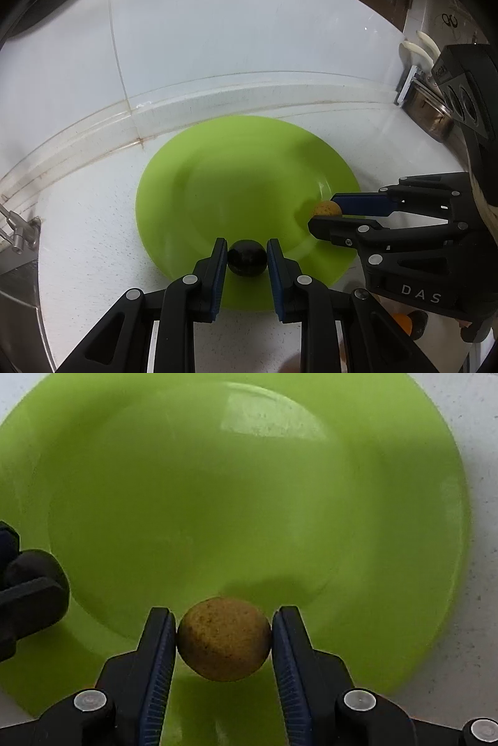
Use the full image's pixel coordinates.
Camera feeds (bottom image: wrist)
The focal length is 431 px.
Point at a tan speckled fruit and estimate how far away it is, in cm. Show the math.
Pixel: (225, 638)
Edges: (224, 596), (224, 683)
Apparent size = 683 - 596 = 87 px
Real size: about 2.5 cm
Depth = focal length * real size / apparent size = 431 * 2.5 / 87 = 12.4 cm
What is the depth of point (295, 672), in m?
0.088
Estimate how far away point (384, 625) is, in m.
0.132
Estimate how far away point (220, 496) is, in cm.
18.1
